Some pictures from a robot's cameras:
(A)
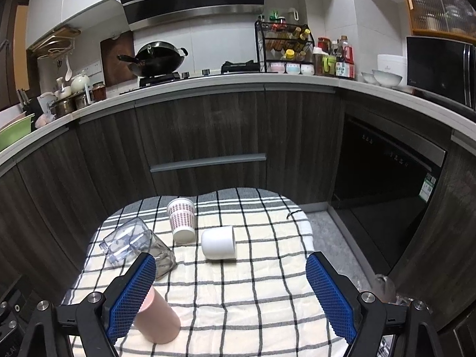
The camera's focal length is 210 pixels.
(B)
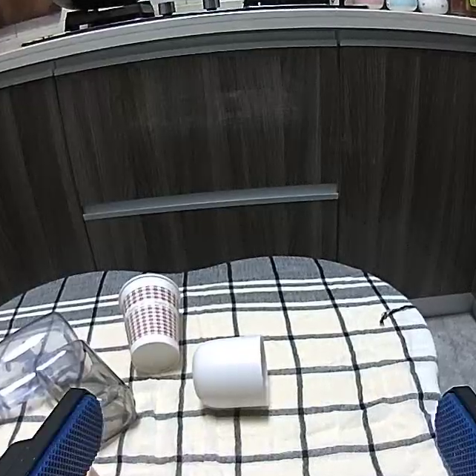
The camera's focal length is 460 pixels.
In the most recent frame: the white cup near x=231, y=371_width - 0.069 meters.
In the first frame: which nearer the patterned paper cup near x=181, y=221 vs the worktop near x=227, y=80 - The patterned paper cup.
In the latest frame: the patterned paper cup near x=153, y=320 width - 0.060 meters.
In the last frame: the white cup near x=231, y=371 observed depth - 0.399 meters.
